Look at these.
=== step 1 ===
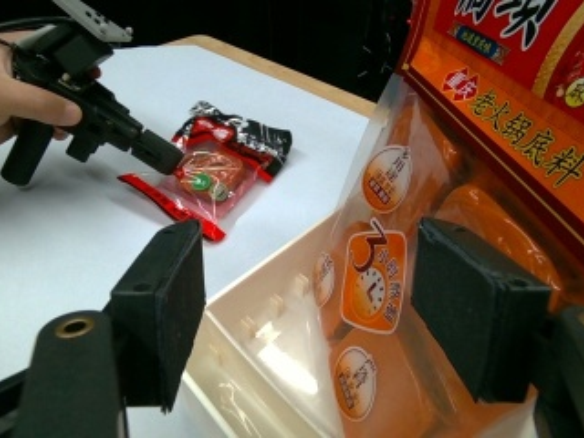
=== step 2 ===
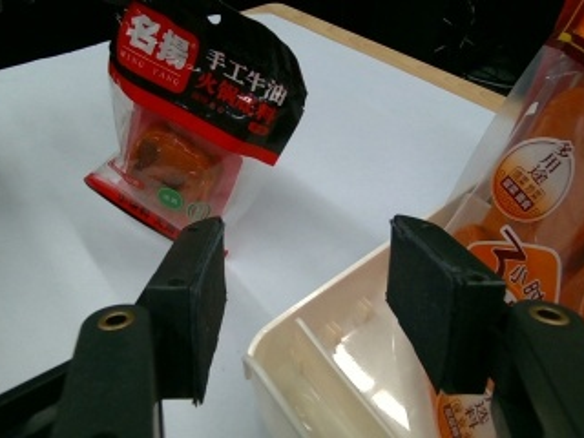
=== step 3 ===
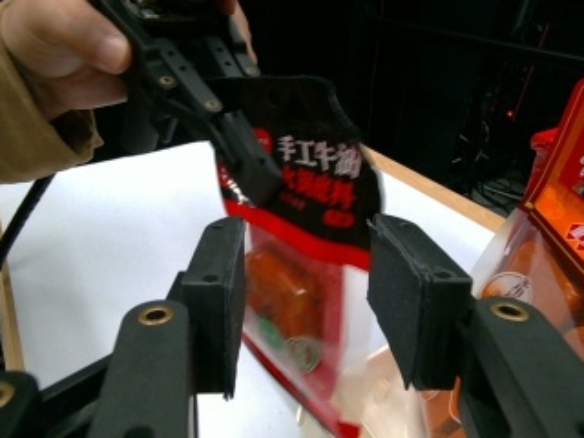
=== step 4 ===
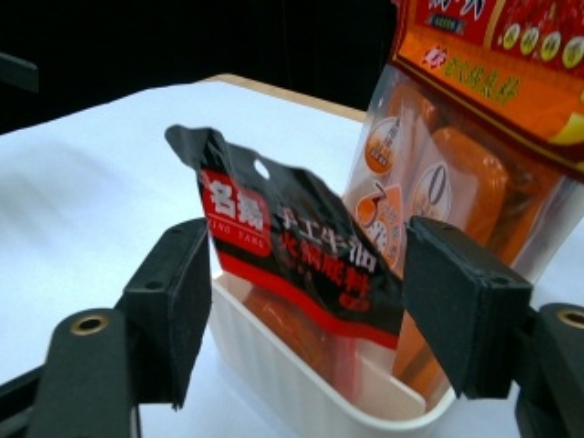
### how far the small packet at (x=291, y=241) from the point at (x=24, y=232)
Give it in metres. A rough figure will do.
Approximately 0.33 m.

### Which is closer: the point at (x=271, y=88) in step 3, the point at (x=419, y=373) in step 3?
The point at (x=419, y=373) in step 3.

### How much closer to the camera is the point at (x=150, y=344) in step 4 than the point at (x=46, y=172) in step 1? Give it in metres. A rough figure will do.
0.30 m.

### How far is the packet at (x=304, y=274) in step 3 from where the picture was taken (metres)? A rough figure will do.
Approximately 0.18 m.

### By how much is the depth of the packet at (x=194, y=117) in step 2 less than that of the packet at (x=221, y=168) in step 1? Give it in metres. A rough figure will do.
0.15 m.

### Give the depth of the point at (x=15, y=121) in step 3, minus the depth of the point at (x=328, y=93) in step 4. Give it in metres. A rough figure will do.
-1.48 m.

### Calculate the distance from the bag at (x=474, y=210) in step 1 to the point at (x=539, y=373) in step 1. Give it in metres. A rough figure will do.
Approximately 0.09 m.

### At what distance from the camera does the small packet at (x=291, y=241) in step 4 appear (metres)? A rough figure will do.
Approximately 0.17 m.

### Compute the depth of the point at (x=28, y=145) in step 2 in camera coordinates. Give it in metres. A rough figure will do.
Approximately 0.37 m.

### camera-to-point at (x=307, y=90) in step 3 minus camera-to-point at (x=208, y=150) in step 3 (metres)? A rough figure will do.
Approximately -0.50 m.

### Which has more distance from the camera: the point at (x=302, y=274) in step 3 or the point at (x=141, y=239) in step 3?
The point at (x=141, y=239) in step 3.

